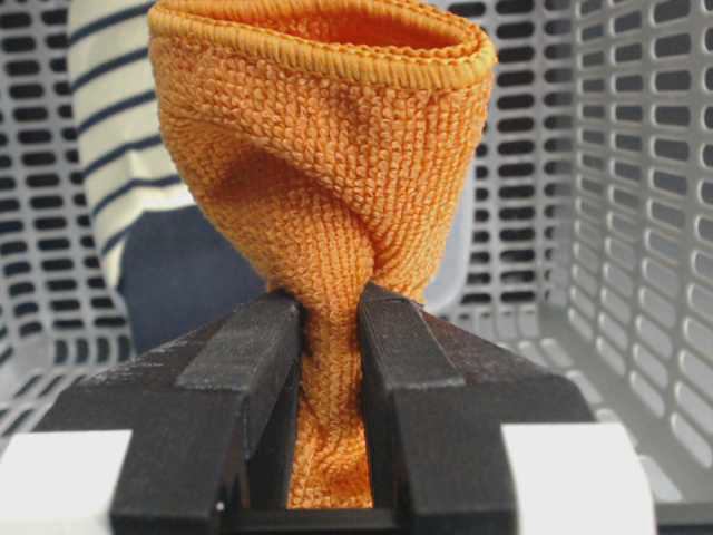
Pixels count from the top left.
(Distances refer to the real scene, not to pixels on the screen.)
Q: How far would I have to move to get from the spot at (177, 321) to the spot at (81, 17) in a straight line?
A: 15.2 centimeters.
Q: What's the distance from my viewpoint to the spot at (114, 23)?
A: 31.8 centimeters.
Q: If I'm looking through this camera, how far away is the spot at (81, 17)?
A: 32.2 centimeters.
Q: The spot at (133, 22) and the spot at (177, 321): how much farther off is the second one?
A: 4.9 centimeters.
